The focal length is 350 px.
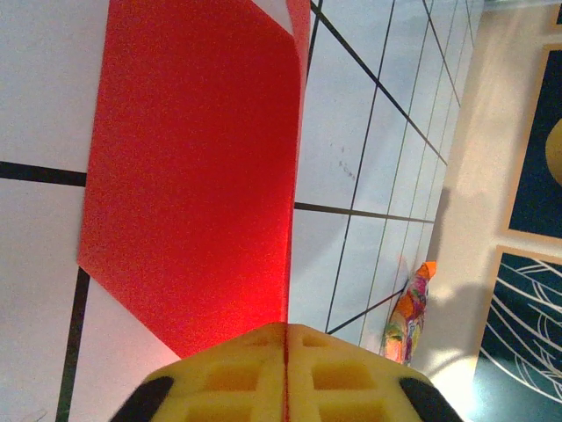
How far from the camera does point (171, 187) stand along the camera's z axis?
0.121 metres

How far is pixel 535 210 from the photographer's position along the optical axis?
1.904 ft

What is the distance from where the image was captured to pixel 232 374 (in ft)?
0.233

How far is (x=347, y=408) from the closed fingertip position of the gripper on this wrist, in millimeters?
38

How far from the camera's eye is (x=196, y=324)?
5.48 inches

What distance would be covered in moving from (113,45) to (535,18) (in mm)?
750

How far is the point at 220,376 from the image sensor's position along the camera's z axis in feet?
0.232

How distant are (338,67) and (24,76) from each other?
6.59 inches

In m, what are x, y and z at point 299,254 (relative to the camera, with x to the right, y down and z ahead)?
(0.012, 0.025, 0.213)

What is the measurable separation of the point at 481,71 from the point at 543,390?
1.825 feet

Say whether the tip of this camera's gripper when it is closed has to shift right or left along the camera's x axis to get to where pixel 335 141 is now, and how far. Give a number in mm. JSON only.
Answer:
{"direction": "right", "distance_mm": 34}

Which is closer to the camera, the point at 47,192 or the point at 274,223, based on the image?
the point at 47,192

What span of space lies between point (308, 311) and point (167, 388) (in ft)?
0.620

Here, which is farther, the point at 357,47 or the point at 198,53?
the point at 357,47

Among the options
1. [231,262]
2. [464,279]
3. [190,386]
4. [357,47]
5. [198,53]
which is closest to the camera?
[190,386]

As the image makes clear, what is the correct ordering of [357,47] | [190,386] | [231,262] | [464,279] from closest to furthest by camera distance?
[190,386], [231,262], [357,47], [464,279]

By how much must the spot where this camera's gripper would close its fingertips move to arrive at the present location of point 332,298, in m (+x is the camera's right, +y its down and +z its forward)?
(0.040, 0.033, 0.179)

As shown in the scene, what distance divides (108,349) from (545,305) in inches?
26.82

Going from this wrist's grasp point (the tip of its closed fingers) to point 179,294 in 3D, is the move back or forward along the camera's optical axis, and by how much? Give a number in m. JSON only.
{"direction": "forward", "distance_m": 0.038}

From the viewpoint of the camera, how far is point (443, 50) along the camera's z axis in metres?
0.413

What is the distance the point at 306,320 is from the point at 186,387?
0.189 metres

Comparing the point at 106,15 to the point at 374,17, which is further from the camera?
the point at 374,17

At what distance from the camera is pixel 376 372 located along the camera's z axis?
65 mm

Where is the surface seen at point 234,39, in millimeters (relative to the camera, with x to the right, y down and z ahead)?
(-17, -65, 129)

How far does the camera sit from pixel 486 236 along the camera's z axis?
613 millimetres

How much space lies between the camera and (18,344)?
0.092m

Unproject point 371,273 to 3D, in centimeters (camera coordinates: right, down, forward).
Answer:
(9.3, 6.1, 34.8)
